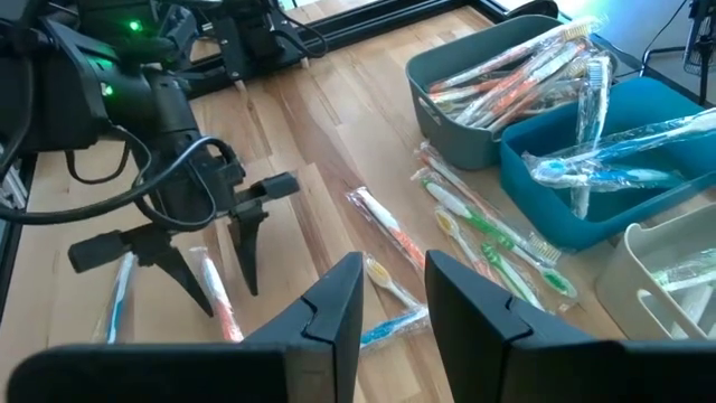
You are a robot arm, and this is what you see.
Say which is nearer to the lens: the point at x=172, y=168 or the point at x=344, y=308. Reply in plain English. Answer: The point at x=344, y=308 sits closer.
Say which is nearer to the lens: the point at x=587, y=90 or the point at x=188, y=198. Reply in plain English. Answer: The point at x=188, y=198 sits closer.
Say which is nearer to the lens: the point at x=17, y=28 or the point at x=214, y=172. Reply in plain English. Answer: The point at x=17, y=28 sits closer.
Taking 600 mm as the threshold, is the point at x=109, y=33 beyond it from the camera? Answer: No
